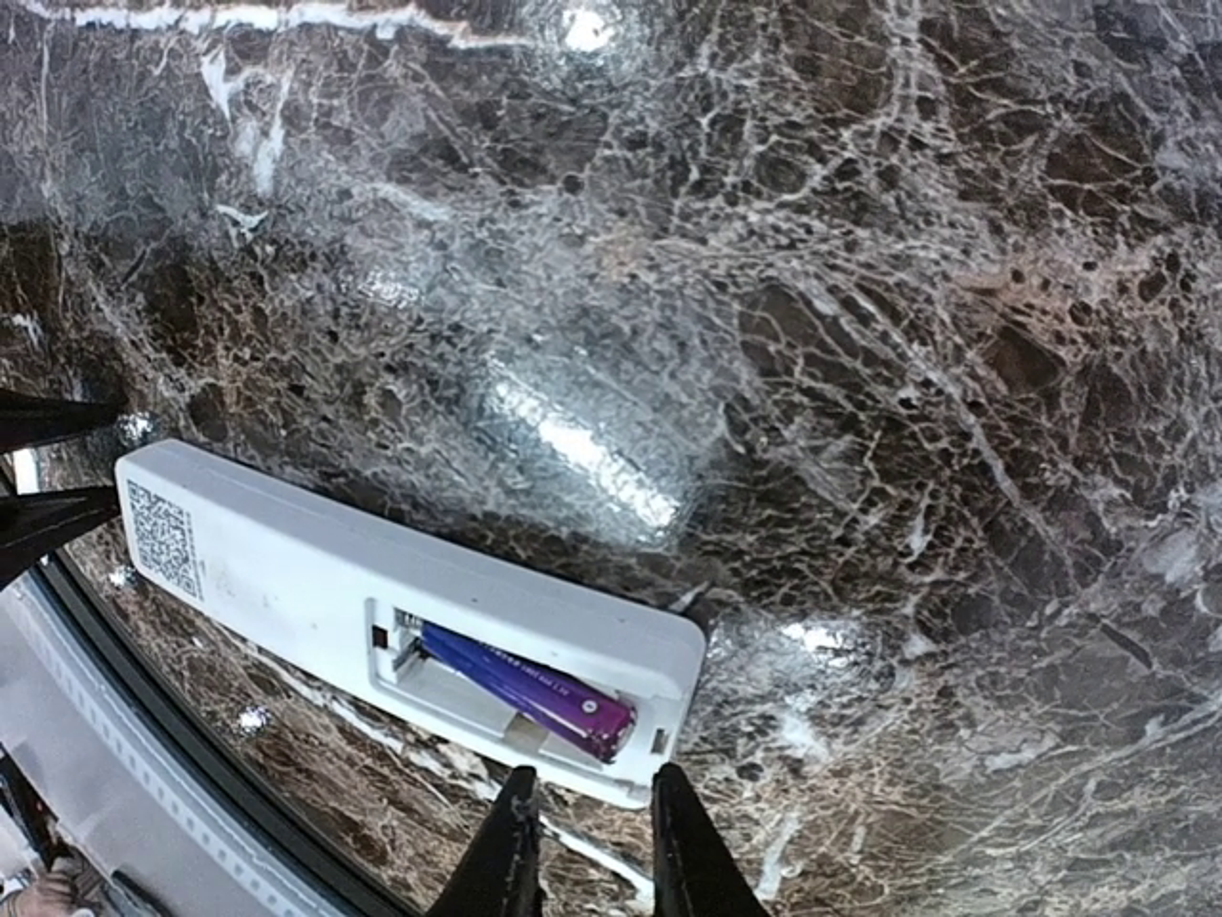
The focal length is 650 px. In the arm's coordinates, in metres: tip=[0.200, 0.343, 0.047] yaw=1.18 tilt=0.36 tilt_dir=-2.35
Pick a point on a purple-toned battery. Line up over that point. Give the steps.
Purple-toned battery: at (575, 711)
Going straight down, the gripper lands at: (624, 732)
Gap right in the image ≈ -0.007 m
Gap up in the image ≈ 0.009 m
Image right, in the arm's axes = (cos(yaw), sin(yaw)) = (cos(1.18), sin(1.18)) = (0.381, 0.925)
Image up, in the arm's axes = (-sin(yaw), cos(yaw)) = (-0.925, 0.381)
Move = gap right * image right + gap up * image up = -0.007 * (0.381, 0.925) + 0.009 * (-0.925, 0.381) = (-0.011, -0.003) m
Goal = tip + move = (0.200, 0.343) + (-0.011, -0.003) = (0.189, 0.340) m
Length of the move = sqrt((-0.011)^2 + (-0.003)^2) = 0.011 m
Lined up to begin with (within 0.02 m)? 0.011 < 0.02, so yes
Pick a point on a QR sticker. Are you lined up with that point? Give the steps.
QR sticker: at (159, 520)
Going straight down, the gripper lands at: (624, 732)
Gap right in the image ≈ -0.117 m
Gap up in the image ≈ 0.023 m
Image right, in the arm's axes = (cos(yaw), sin(yaw)) = (cos(1.18), sin(1.18)) = (0.381, 0.925)
Image up, in the arm's axes = (-sin(yaw), cos(yaw)) = (-0.925, 0.381)
Move = gap right * image right + gap up * image up = -0.117 * (0.381, 0.925) + 0.023 * (-0.925, 0.381) = (-0.066, -0.099) m
Goal = tip + move = (0.200, 0.343) + (-0.066, -0.099) = (0.134, 0.244) m
Length of the move = sqrt((-0.066)^2 + (-0.099)^2) = 0.119 m
Lined up (within 0.02 m)? 0.119 >= 0.02, so no
